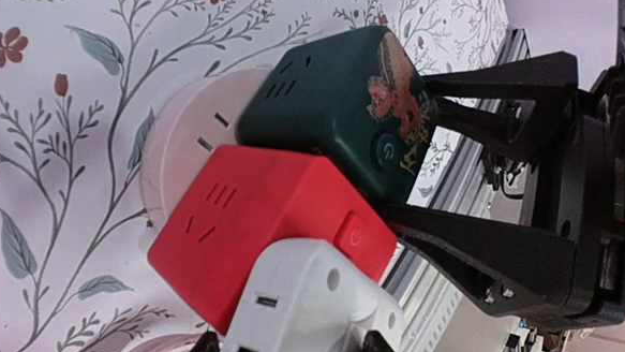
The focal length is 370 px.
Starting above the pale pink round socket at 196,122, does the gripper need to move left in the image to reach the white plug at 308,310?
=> no
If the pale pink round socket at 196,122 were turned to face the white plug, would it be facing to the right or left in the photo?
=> right
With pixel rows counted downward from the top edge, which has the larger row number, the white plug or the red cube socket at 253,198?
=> the white plug
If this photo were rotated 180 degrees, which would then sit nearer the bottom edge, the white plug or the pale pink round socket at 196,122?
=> the pale pink round socket
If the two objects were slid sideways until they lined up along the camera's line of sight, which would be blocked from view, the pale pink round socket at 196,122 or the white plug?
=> the pale pink round socket
